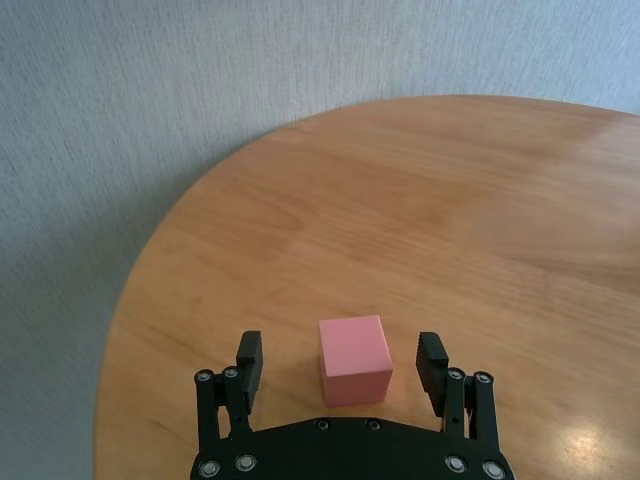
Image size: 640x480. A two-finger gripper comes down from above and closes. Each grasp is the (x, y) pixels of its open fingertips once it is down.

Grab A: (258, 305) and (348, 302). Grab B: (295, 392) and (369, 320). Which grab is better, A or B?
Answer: B

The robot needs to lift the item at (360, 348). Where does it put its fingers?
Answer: [[299, 373], [403, 367]]

